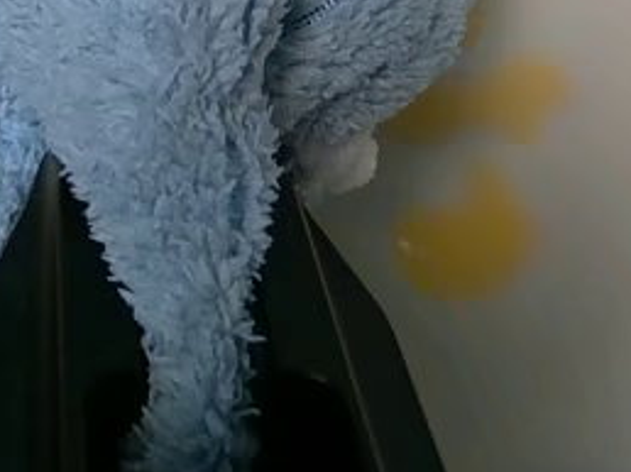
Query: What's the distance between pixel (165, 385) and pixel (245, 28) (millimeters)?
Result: 40
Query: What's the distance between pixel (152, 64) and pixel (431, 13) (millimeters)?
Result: 43
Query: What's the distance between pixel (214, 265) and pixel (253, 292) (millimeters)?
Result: 5
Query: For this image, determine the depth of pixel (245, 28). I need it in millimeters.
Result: 106
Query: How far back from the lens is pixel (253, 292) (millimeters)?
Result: 98
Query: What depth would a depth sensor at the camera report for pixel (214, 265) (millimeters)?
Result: 97
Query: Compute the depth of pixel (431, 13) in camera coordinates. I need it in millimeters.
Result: 128
